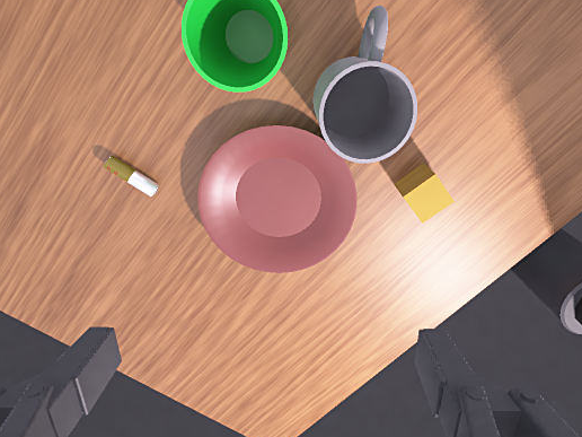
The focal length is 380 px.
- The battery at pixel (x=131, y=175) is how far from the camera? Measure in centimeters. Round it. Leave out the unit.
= 37
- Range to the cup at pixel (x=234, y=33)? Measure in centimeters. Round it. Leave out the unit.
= 33
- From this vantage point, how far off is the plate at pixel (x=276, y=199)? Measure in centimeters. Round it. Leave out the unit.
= 39
